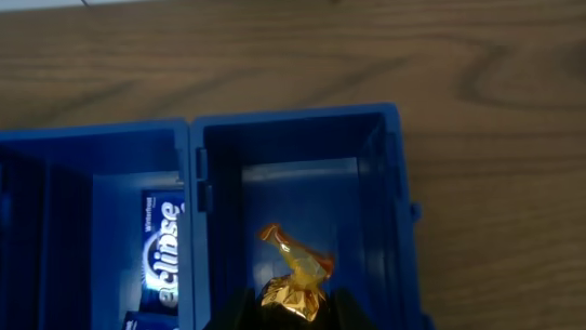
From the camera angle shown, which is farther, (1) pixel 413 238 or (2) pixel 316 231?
(2) pixel 316 231

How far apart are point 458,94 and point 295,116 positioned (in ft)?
0.51

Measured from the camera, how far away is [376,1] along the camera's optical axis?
277mm

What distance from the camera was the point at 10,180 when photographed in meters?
0.18

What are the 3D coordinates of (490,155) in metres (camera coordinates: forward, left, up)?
(0.250, -0.142, 0.007)

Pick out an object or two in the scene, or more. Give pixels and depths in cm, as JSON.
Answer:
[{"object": "gold candy", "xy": [291, 292], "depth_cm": 8.6}]

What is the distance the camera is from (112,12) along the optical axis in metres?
0.28

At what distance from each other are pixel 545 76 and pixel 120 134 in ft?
0.96

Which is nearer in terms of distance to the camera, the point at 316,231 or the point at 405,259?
the point at 405,259

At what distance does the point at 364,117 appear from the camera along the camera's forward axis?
17.3 cm

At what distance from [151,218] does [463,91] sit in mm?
234

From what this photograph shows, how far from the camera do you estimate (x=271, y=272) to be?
0.23m

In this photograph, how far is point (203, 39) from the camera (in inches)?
10.69

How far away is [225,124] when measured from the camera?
169 millimetres

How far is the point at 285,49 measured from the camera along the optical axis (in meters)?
0.27

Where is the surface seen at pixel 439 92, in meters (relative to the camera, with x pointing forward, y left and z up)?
(0.260, -0.108, 0.053)

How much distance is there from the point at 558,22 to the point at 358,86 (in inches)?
6.57

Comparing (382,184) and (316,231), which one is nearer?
(382,184)
